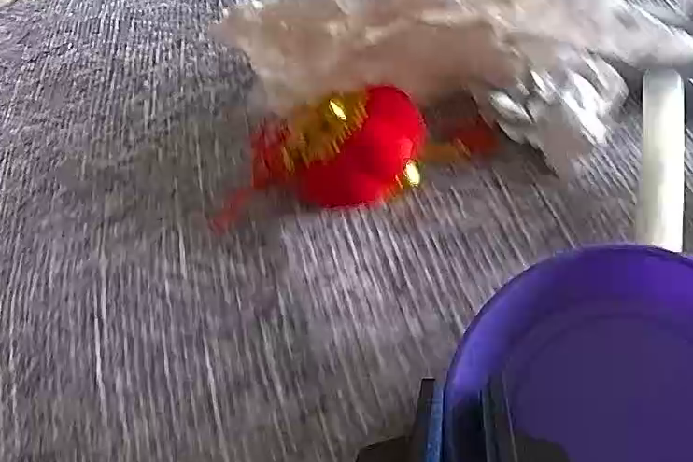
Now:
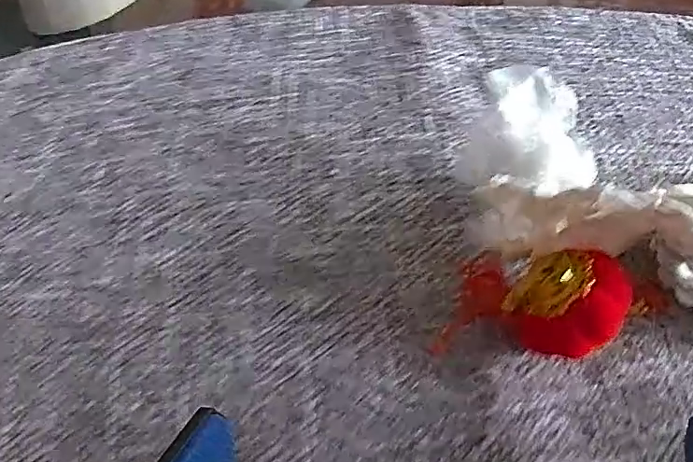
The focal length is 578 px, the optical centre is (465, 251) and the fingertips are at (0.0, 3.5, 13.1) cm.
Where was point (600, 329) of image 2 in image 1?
[381, 162]
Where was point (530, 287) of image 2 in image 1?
[303, 133]
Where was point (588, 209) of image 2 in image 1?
[358, 36]
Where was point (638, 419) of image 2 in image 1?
[463, 268]
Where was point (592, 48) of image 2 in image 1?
out of view
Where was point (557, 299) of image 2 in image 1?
[330, 137]
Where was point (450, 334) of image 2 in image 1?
[238, 207]
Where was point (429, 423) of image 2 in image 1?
[218, 301]
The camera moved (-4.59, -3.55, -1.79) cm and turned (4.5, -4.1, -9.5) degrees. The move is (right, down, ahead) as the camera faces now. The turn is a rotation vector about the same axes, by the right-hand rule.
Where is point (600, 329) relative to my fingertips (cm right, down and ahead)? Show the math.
Same point in image 1: (381, 162)
Lens distortion: small
Corrected for the turn = (381, 162) rotated by (-4.5, 4.1, 9.5) degrees = (435, 199)
Parallax in x = 435 - 600 = -165 px
Pixels from centre = 435 - 465 = -30 px
Depth = (focal length * move right - pixels from centre * move ahead) / parallax = (578 * (-4.59) - (-30) * (-1.79)) / (-165) = (-2653.02 - 53.7) / (-165) = -2706.72 / (-165) = 16.4 cm
Right of the camera = (x - centre x) * depth / focal length = (600 - 465) * 16.4 / 578 = 3.8 cm
Down from the camera = (y - centre y) * depth / focal length = (329 - 251) * 16.4 / 578 = 2.2 cm
Offset = (right, down, depth) - fingertips = (3.8, 2.2, 16.4) - (0.0, 3.5, 13.1) = (3.8, -1.3, 3.3) cm
Between the fingers? no
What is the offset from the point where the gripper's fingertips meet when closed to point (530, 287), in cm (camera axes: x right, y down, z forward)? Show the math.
Same point in image 1: (303, 133)
Lens distortion: small
Corrected for the turn = (303, 133) rotated by (-4.5, 4.1, 9.5) degrees = (366, 160)
Parallax in x = 366 - 530 = -164 px
Pixels from centre = 366 - 465 = -99 px
Depth = (focal length * move right - pixels from centre * move ahead) / parallax = (578 * (-4.59) - (-99) * (-1.79)) / (-164) = (-2653.02 - 177.21) / (-164) = -2830.23 / (-164) = 17.3 cm
Right of the camera = (x - centre x) * depth / focal length = (530 - 465) * 17.3 / 578 = 1.9 cm
Down from the camera = (y - centre y) * depth / focal length = (287 - 251) * 17.3 / 578 = 1.1 cm
Offset = (right, down, depth) - fingertips = (1.9, 1.1, 17.3) - (0.0, 3.5, 13.1) = (1.9, -2.4, 4.2) cm
Between the fingers? no
